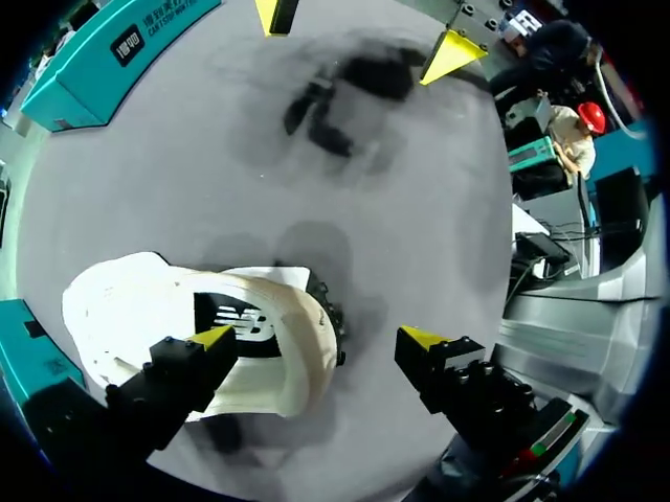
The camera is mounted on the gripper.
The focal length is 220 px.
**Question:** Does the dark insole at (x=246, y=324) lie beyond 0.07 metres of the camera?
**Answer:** Yep.

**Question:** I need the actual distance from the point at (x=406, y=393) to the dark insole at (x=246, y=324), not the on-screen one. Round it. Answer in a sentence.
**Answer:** I'd say 0.20 metres.

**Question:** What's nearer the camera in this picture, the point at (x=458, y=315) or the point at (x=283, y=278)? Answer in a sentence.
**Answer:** The nearer one is the point at (x=283, y=278).

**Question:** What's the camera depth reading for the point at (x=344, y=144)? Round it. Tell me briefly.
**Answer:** About 0.21 metres.

